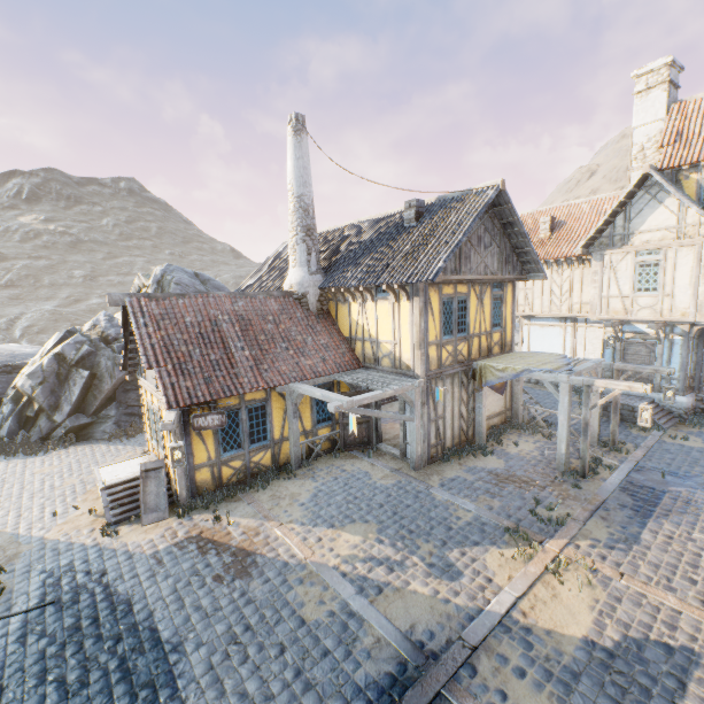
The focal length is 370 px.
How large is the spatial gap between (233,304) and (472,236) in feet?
26.9

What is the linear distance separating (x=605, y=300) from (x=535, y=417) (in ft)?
20.6

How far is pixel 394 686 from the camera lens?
17.6 feet

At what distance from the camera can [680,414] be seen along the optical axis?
14.7 meters

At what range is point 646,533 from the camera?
8.35 meters

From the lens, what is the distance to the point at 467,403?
13.1 meters

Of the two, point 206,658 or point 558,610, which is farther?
point 558,610

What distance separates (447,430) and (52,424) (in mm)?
15855

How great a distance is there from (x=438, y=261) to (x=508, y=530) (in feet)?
22.7

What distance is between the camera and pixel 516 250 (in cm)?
1360

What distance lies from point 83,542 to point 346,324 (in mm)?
9701

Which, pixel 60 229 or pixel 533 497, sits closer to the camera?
pixel 533 497

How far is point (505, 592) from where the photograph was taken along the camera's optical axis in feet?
22.5

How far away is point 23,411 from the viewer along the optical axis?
15572 mm

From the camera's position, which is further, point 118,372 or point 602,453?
point 118,372

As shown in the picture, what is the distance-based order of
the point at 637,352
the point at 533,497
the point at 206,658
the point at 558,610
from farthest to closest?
1. the point at 637,352
2. the point at 533,497
3. the point at 558,610
4. the point at 206,658

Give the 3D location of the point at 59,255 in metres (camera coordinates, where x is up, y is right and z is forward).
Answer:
(17.58, -53.19, 66.41)

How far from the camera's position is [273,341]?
1234cm

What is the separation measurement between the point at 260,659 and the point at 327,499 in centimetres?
456

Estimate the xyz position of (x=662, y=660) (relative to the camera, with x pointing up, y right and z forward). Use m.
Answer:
(-4.61, 4.63, 5.57)

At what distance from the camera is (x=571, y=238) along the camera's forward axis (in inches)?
736

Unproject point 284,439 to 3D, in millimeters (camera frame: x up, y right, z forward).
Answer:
(-2817, -2196, 11946)

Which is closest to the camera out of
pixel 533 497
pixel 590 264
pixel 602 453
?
pixel 533 497
